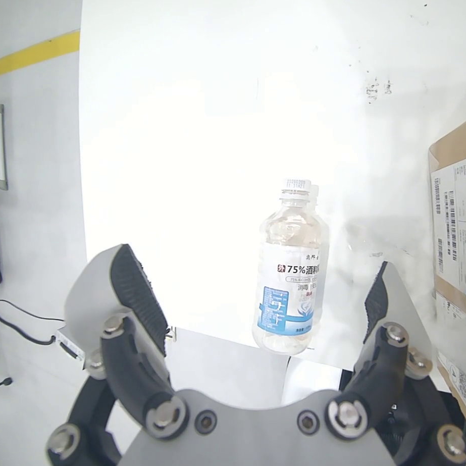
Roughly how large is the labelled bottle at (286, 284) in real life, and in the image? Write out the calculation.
Real size ≈ 17.6 cm
Edge pixels: (281, 353), (295, 179)
Apparent size = √((295 - 281)² + (353 - 179)²) = 175 px
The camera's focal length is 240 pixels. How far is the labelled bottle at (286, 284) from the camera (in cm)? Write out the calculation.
Distance from the camera = focal length · real size / apparent size = 240 · 17.6 / 175 = 24.1 cm
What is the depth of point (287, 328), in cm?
23.9
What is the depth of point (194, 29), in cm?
27.6
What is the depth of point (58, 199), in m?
1.20
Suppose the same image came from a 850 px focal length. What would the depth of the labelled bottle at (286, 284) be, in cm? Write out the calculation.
Distance from the camera = focal length · real size / apparent size = 850 · 17.6 / 175 = 85.5 cm
